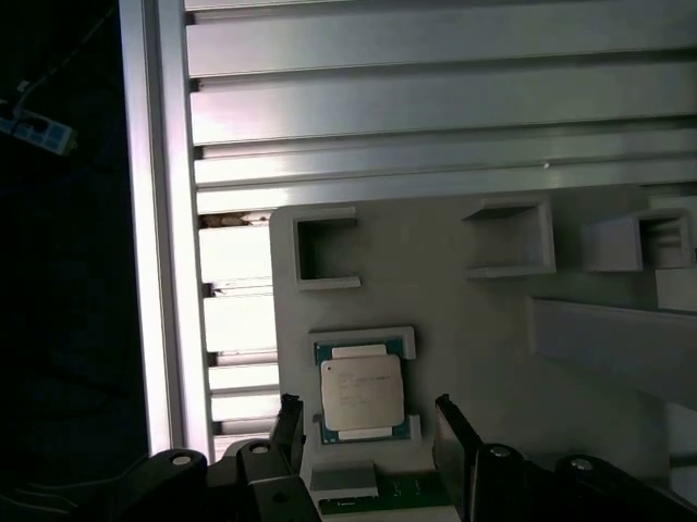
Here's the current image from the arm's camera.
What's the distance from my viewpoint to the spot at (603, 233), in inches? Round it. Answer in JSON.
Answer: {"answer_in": 9}
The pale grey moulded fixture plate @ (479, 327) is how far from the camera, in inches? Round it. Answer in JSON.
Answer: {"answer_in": 10}
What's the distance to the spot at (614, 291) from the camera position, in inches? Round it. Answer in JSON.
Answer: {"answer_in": 10}
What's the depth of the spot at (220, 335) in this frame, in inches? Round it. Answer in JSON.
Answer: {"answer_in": 10}
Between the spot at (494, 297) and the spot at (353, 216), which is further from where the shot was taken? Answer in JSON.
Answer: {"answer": "spot at (494, 297)"}
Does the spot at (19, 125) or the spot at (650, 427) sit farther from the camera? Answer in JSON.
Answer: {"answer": "spot at (19, 125)"}
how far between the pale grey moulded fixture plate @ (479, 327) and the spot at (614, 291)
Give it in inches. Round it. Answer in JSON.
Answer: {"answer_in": 3}
